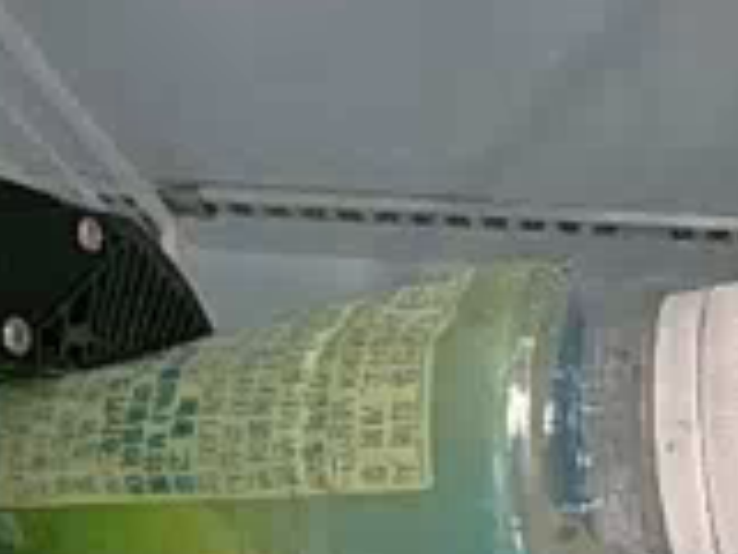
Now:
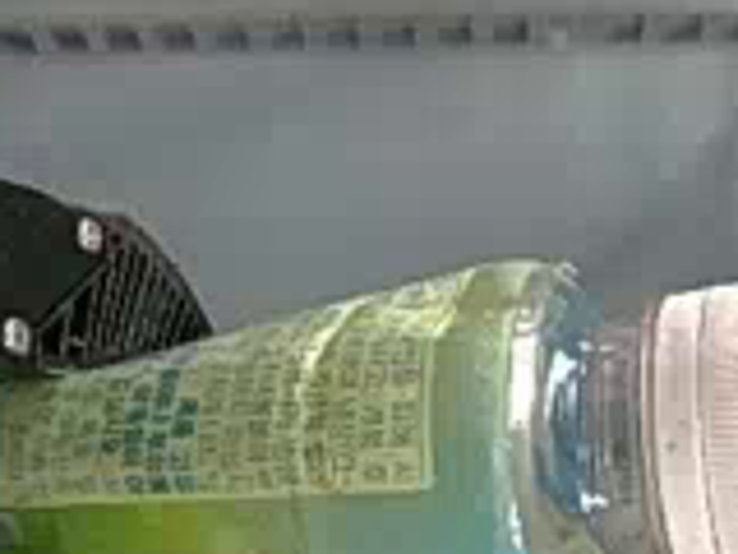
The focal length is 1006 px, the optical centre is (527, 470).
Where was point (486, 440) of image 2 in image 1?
moved
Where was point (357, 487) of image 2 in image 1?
moved
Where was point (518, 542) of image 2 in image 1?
moved
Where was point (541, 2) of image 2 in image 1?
out of view
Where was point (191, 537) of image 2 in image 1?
moved
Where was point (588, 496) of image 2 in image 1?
moved
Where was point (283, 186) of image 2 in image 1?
out of view
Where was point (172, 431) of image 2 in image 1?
moved
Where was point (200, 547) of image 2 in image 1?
moved
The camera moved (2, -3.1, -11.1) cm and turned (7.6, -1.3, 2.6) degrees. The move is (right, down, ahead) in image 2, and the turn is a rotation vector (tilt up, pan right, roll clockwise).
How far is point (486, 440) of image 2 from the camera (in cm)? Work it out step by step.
Match in image 1: it moved, so can't triangulate
Estimated depth ≈ 12.3 cm
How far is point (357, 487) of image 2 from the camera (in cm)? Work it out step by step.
Match in image 1: it moved, so can't triangulate
Estimated depth ≈ 13.2 cm
